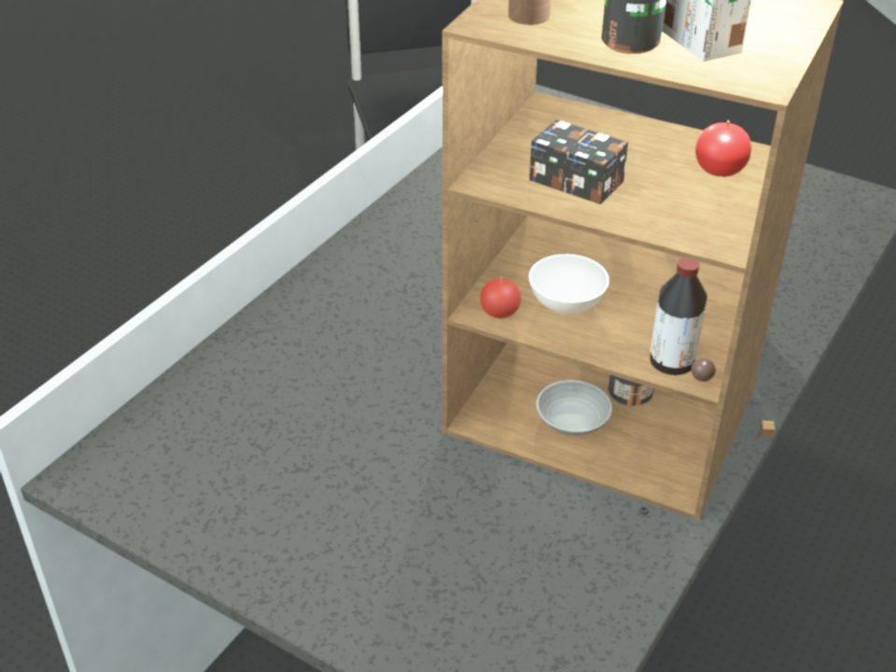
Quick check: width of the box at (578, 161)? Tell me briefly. About 0.09 meters across.
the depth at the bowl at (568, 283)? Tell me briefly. Maybe 1.84 meters.
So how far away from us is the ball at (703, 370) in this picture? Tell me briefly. The camera is 1.66 meters from the ball at (703, 370).
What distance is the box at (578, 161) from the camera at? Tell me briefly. Maybe 1.59 meters.
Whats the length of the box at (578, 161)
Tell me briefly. About 0.14 meters.
